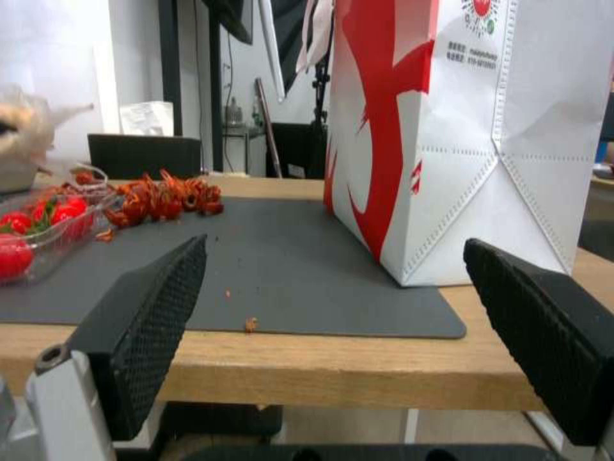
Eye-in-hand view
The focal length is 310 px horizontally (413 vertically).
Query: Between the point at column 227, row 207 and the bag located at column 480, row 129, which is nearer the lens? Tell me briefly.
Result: Closer: the bag located at column 480, row 129
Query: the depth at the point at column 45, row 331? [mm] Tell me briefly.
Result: Approximately 214 mm.
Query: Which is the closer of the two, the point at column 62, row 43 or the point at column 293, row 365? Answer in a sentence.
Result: The point at column 293, row 365 sits closer.
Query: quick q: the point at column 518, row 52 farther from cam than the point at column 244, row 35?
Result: No.
